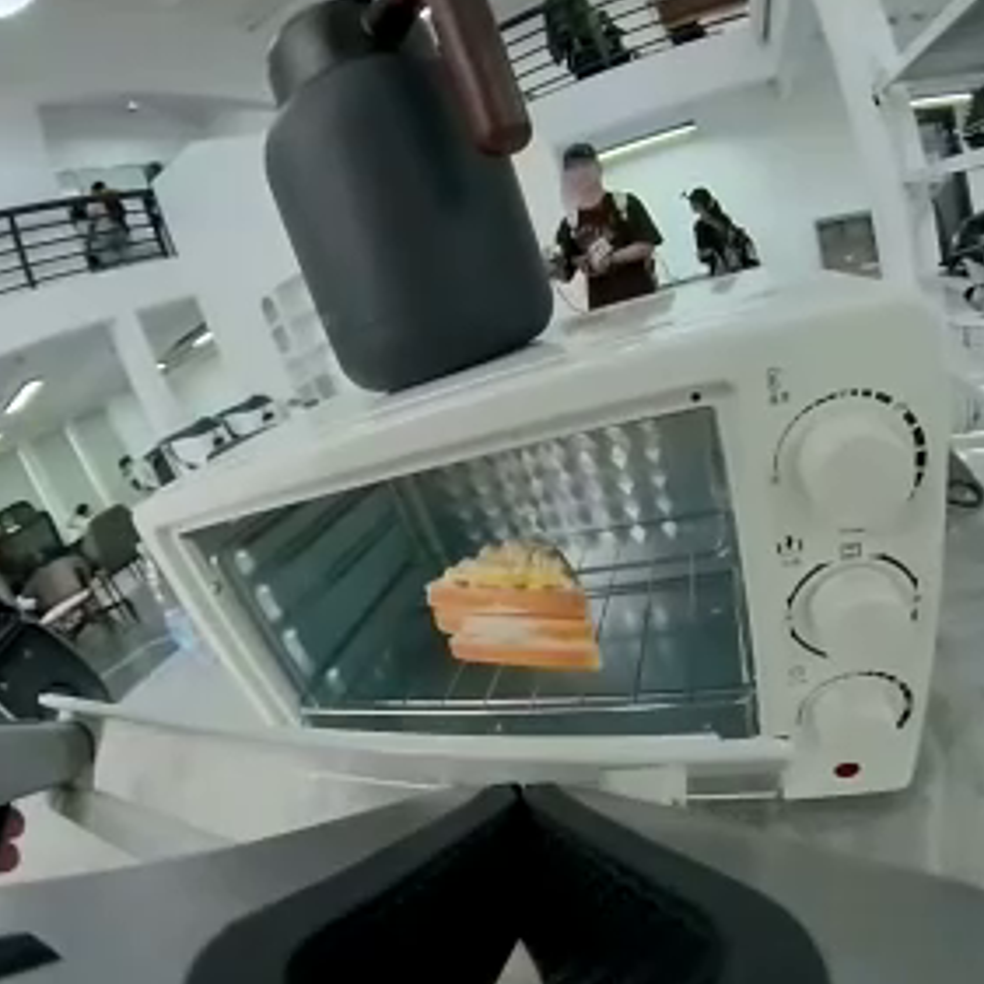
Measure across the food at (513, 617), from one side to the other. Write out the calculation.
Actual size: about 8.0 cm
Opposite edges: (513, 541), (513, 667)
Size in pixels = 667 - 541 = 126 px
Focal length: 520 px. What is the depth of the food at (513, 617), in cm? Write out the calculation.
Distance = focal length * actual size / size in pixels = 520 * 8.0 / 126 = 33.0 cm
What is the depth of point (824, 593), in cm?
19.0
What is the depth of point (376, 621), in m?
0.46
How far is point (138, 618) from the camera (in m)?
3.41
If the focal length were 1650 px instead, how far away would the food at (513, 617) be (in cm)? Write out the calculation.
Distance = focal length * actual size / size in pixels = 1650 * 8.0 / 126 = 104.8 cm
